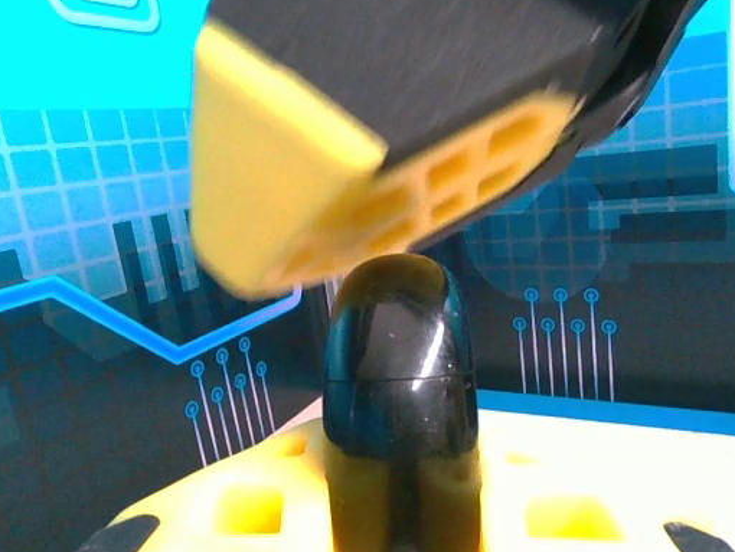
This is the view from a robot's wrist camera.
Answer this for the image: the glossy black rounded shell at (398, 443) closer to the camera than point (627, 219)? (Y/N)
Y
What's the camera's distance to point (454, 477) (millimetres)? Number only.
65
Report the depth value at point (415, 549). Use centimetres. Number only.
6.6
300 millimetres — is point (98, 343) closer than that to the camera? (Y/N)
N
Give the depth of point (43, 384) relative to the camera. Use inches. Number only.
19.2
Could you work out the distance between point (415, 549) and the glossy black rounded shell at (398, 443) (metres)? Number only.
0.013
